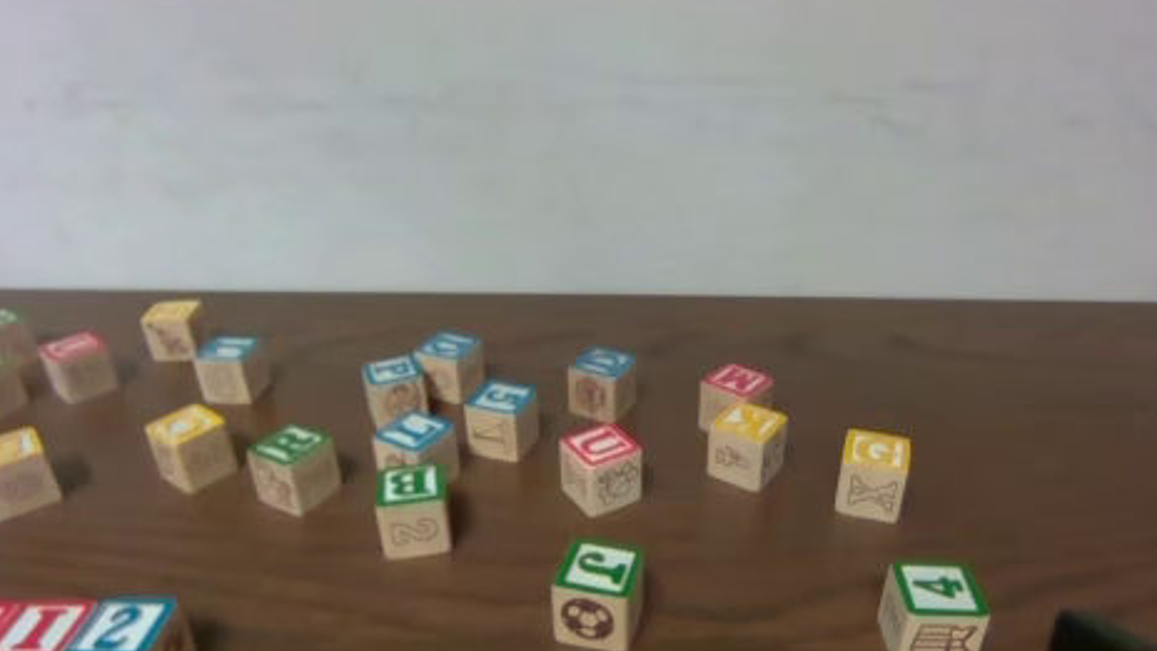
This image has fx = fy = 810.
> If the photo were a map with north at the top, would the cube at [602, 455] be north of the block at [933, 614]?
yes
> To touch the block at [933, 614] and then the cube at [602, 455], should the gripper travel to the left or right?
left
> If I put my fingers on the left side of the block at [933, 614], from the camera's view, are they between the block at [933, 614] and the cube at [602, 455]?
yes
